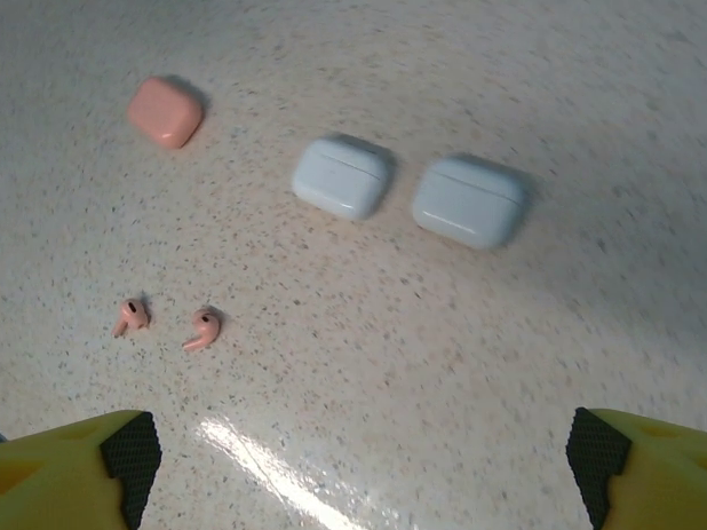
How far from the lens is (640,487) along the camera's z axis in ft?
0.23

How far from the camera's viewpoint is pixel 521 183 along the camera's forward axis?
0.26m

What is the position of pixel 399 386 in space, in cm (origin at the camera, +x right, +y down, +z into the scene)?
(2.7, 7.0, 26.0)

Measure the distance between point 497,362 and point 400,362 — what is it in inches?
2.12

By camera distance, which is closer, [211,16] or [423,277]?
[423,277]

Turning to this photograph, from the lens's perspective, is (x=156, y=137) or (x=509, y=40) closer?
(x=509, y=40)

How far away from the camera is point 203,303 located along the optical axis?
31.0 centimetres

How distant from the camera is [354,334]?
0.898 feet

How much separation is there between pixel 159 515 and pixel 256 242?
0.621ft

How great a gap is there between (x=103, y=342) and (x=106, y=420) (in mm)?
283

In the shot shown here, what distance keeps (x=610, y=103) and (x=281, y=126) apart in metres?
0.21

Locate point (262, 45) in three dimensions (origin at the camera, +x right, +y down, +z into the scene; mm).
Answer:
(-69, -167, 338)

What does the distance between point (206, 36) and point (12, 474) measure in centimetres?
36.5

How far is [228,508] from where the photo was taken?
27.6 centimetres

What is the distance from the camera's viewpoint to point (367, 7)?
0.32 meters

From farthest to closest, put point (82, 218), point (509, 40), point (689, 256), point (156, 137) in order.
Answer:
point (82, 218)
point (156, 137)
point (509, 40)
point (689, 256)

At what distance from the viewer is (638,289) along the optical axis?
0.23 m

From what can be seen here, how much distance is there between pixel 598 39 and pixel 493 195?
0.397 ft

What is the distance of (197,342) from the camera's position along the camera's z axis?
0.30m

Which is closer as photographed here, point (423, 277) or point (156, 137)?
point (423, 277)

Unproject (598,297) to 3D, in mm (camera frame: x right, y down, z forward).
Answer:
(132, 17, 238)

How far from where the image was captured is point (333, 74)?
0.31 metres

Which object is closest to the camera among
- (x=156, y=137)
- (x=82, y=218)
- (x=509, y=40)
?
(x=509, y=40)
